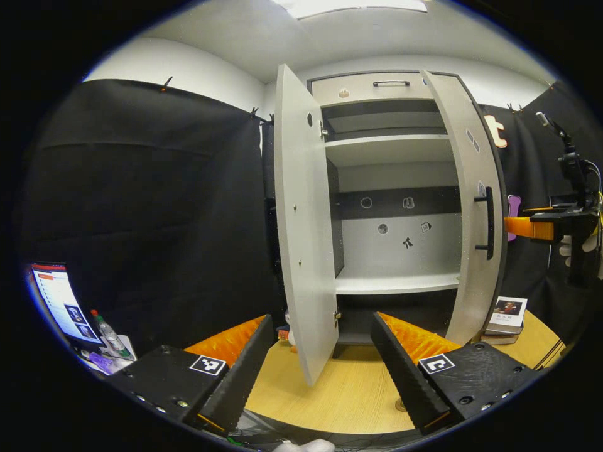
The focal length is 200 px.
### Need depth of the cabinet at (389, 208) from the camera.
744 millimetres.

### Is the surface at (266, 278) more distant from the camera than 900 millimetres? Return a boolean.
True

### Distance of the surface at (227, 221) from the lens?
1087 millimetres.

